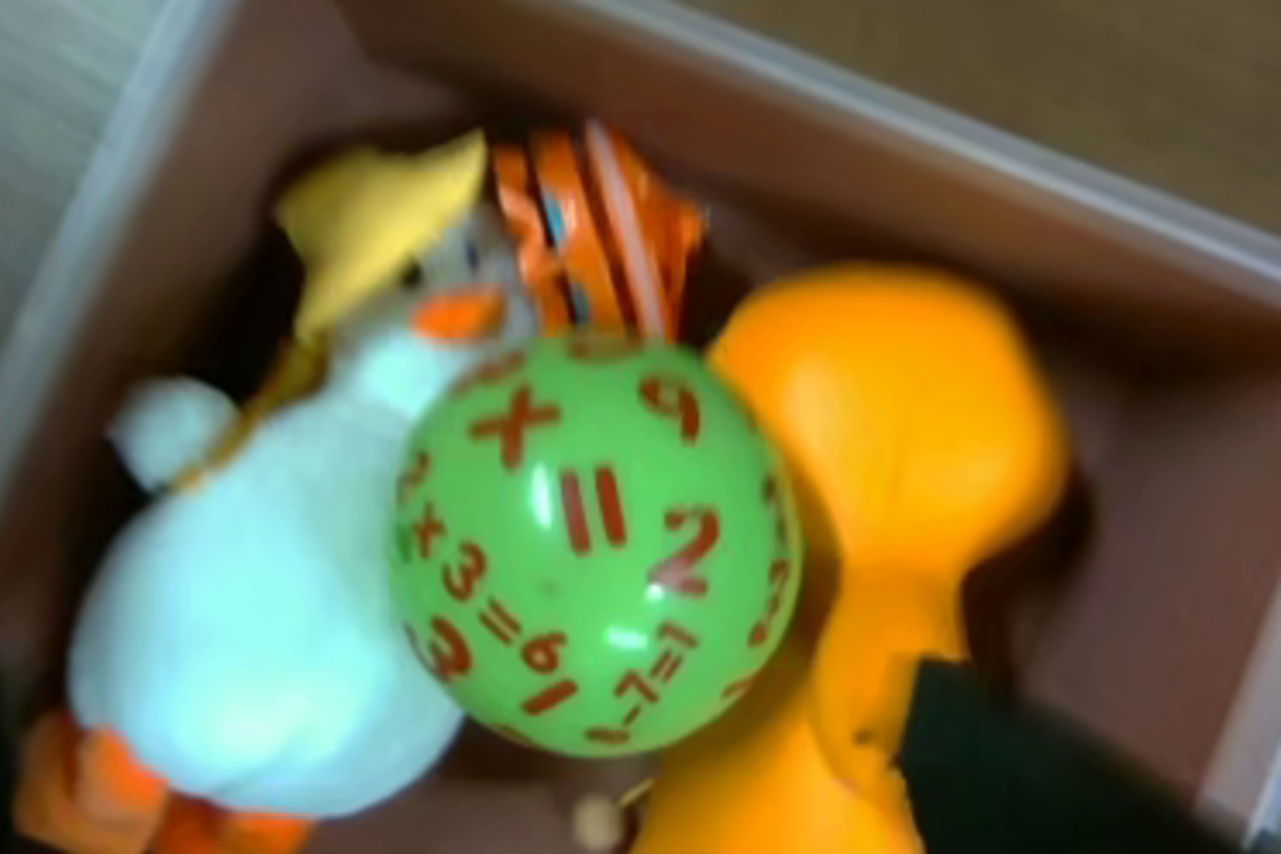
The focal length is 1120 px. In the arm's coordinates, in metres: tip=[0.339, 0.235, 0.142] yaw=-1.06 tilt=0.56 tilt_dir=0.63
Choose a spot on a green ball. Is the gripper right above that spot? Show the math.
Green ball: at (594, 518)
Going straight down, the gripper lands at: (525, 589)
Offset right in the image: about 0.009 m
Offset up in the image: about 0.011 m
Image right, in the arm's axes = (cos(yaw), sin(yaw)) = (cos(-1.06), sin(-1.06)) = (0.489, -0.872)
Image up, in the arm's axes = (-sin(yaw), cos(yaw)) = (0.872, 0.489)
Move = offset right * image right + offset up * image up = 0.009 * (0.489, -0.872) + 0.011 * (0.872, 0.489) = (0.014, -0.002) m
New position = tip + move = (0.339, 0.235) + (0.014, -0.002) = (0.353, 0.233) m
Length of the move = sqrt(0.014^2 + (-0.002)^2) = 0.014 m
Lined up (within 0.02 m)? 0.014 < 0.02, so yes
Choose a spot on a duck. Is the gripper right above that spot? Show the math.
Duck: at (869, 352)
Going straight down, the gripper lands at: (525, 589)
Offset right in the image: about 0.060 m
Offset up in the image: about 0.037 m
Image right, in the arm's axes = (cos(yaw), sin(yaw)) = (cos(-1.06), sin(-1.06)) = (0.489, -0.872)
Image up, in the arm's axes = (-sin(yaw), cos(yaw)) = (0.872, 0.489)
Move = offset right * image right + offset up * image up = 0.060 * (0.489, -0.872) + 0.037 * (0.872, 0.489) = (0.062, -0.034) m
New position = tip + move = (0.339, 0.235) + (0.062, -0.034) = (0.401, 0.201) m
Length of the move = sqrt(0.062^2 + (-0.034)^2) = 0.071 m
Lined up (within 0.02 m)? 0.071 >= 0.02, so no
